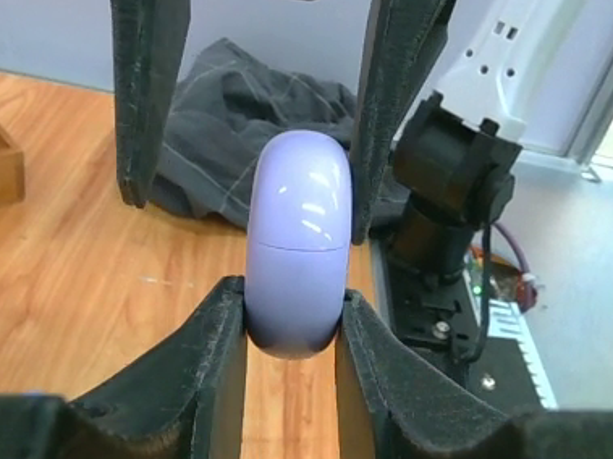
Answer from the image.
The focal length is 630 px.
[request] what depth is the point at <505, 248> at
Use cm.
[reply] 61.0 cm
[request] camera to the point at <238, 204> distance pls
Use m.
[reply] 0.547 m
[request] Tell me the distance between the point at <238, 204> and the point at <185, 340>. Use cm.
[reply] 44.6 cm
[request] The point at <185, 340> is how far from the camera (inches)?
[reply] 4.1 in
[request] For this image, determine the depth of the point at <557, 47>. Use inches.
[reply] 17.4 in
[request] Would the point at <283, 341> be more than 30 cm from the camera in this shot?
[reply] no
